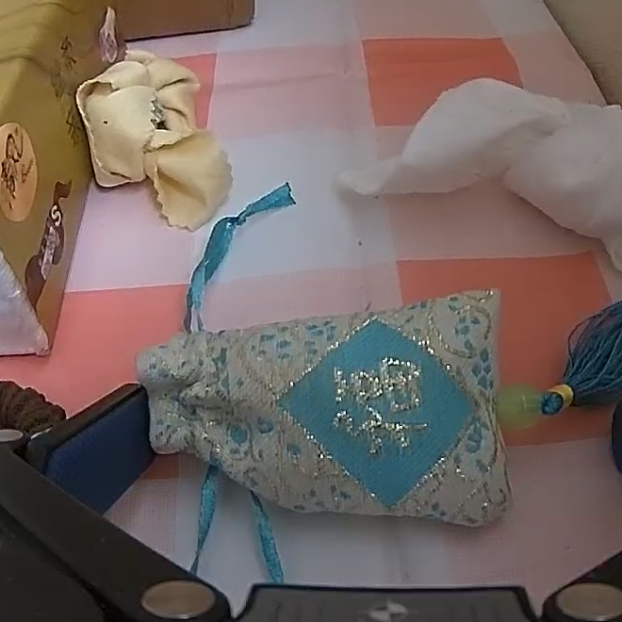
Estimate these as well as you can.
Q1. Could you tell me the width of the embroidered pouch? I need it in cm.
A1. I'd estimate 3.4 cm.

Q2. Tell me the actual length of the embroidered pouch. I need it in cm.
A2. Estimated 6.2 cm.

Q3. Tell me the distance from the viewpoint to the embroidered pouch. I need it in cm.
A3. The camera is 11.4 cm from the embroidered pouch.

